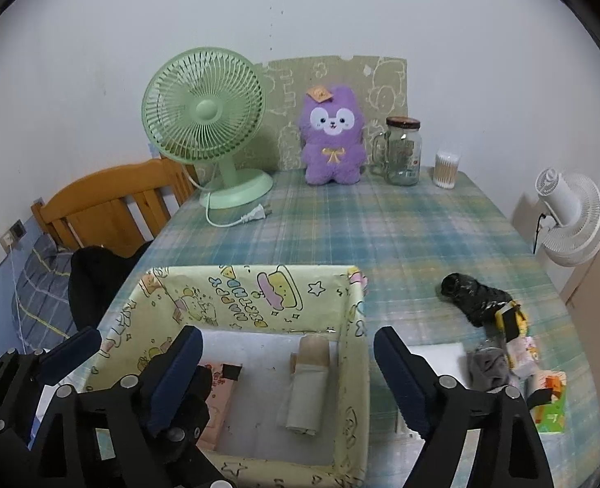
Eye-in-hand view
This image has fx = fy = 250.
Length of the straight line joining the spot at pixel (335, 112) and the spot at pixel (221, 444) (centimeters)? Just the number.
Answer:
56.2
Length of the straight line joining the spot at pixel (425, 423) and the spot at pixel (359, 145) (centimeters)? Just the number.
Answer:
52.2
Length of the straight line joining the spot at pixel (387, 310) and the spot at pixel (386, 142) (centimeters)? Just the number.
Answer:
36.1
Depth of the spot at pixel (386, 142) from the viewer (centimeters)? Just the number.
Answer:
47.2
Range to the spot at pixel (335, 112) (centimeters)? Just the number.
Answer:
47.1
